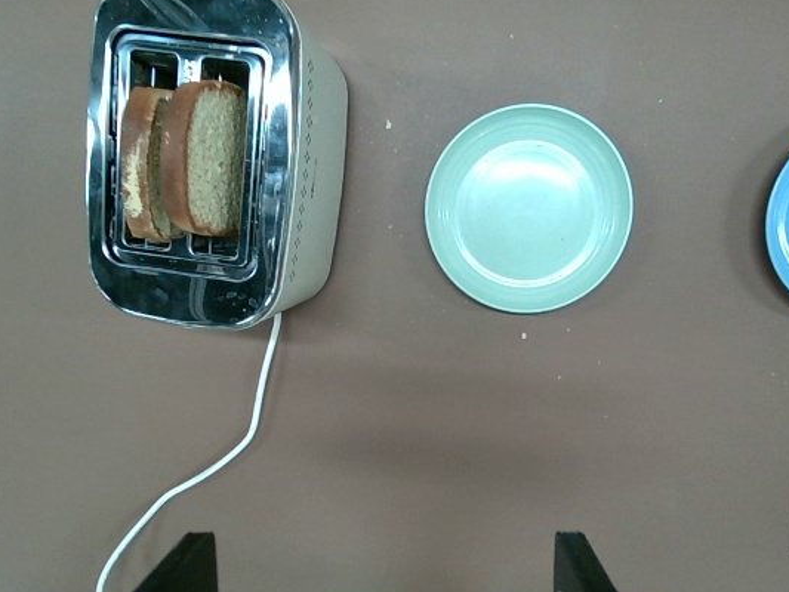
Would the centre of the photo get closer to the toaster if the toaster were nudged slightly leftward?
No

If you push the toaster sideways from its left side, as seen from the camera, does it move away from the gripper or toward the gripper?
Toward the gripper

